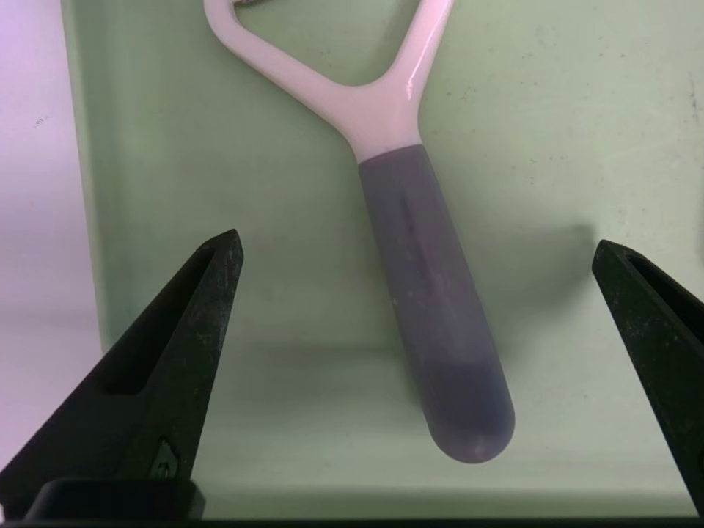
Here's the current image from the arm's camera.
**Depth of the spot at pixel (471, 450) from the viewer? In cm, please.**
It's 12.1 cm away.

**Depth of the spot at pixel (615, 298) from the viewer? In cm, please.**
It's 10.8 cm away.

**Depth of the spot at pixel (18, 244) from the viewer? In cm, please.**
It's 14.5 cm away.

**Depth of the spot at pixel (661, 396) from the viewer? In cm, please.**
It's 9.0 cm away.

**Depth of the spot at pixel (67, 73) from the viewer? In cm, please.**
It's 13.4 cm away.

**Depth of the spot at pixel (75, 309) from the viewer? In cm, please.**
It's 14.7 cm away.

